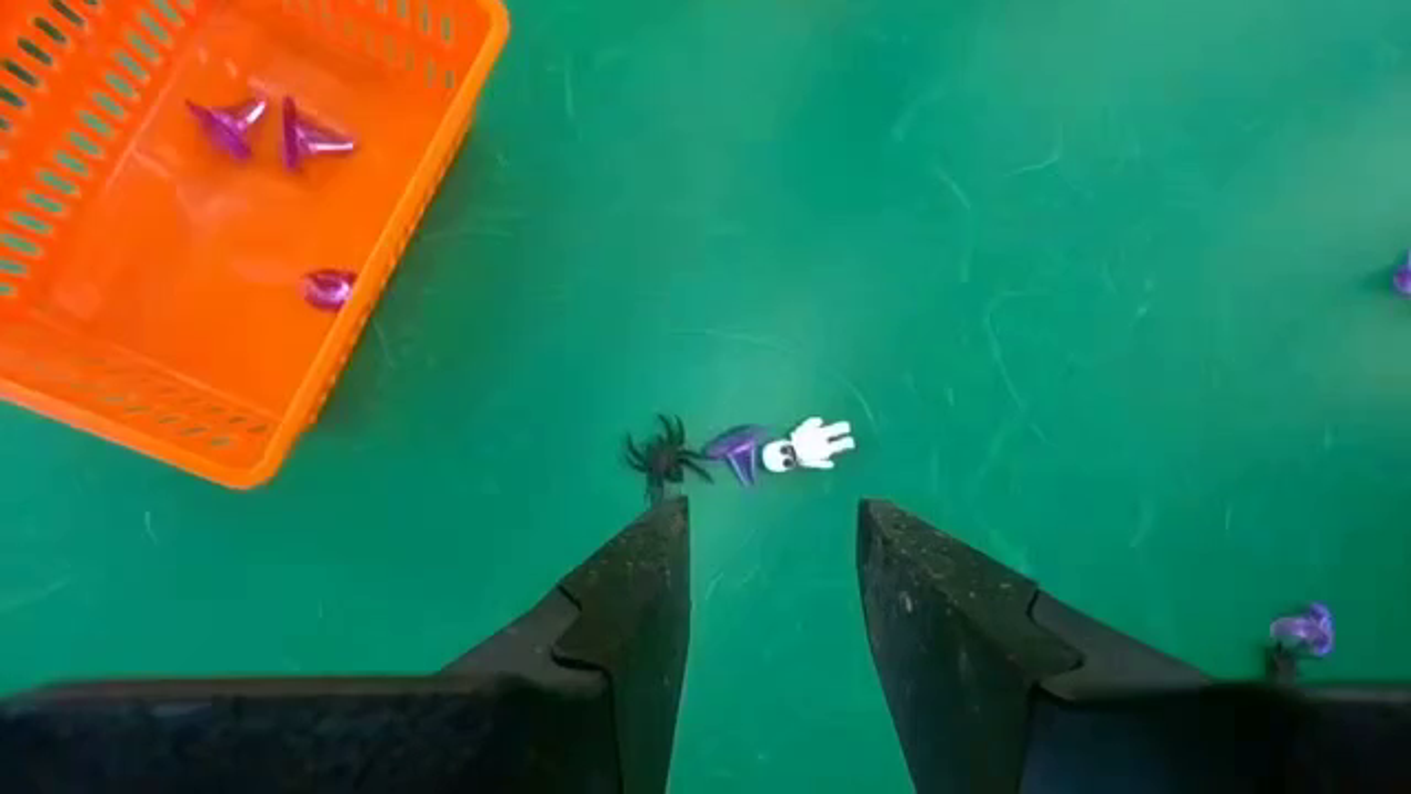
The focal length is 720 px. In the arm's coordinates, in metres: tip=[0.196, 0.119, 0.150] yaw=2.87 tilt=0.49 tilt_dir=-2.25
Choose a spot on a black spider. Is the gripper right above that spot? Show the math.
Black spider: at (660, 453)
Where the gripper would land: (652, 498)
Offset right in the picture ≈ 0.002 m
Offset up in the picture ≈ 0.017 m
Picture right, in the arm's axes = (cos(yaw), sin(yaw)) = (cos(2.87), sin(2.87)) = (-0.963, 0.268)
Picture up, in the arm's axes = (-sin(yaw), cos(yaw)) = (-0.268, -0.963)
Move = offset right * picture right + offset up * picture up = 0.002 * (-0.963, 0.268) + 0.017 * (-0.268, -0.963) = (-0.006, -0.016) m
New position = tip + move = (0.196, 0.119) + (-0.006, -0.016) = (0.190, 0.103) m
Distance to move = sqrt((-0.006)^2 + (-0.016)^2) = 0.017 m
Lined up (within 0.02 m)? 0.017 < 0.02, so yes
